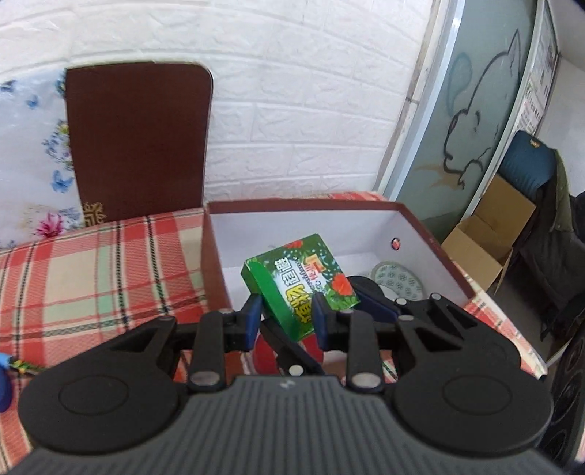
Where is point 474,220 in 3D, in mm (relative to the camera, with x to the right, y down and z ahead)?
(1049, -89, 1246)

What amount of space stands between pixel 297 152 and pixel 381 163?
0.281 metres

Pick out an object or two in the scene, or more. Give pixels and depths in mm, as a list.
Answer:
- small green box (300, 289): 153 mm
- round patterned disc (397, 281): 373 mm
- red plaid cloth (91, 278): 277 mm
- open shoe box (366, 216): 370 mm
- cardboard carton (486, 241): 1181 mm

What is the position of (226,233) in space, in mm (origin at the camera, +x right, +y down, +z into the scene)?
(-65, -3, 299)

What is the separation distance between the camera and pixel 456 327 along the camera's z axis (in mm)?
133

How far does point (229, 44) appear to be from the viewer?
1.050 feet

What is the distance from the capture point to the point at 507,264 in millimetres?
1041

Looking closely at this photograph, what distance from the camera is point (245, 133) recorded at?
0.435 metres

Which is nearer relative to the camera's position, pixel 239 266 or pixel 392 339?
pixel 392 339

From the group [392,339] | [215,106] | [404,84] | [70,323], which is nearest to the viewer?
[392,339]

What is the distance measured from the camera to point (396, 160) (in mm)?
671

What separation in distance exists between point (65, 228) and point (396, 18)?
2.415 ft

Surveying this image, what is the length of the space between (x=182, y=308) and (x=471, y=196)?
149.4 cm

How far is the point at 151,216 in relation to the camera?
0.391 m

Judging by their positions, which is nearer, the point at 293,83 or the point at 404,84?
the point at 293,83

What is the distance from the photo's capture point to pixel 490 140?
3.122ft

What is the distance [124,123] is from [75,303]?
0.239m

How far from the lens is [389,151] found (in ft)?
2.128
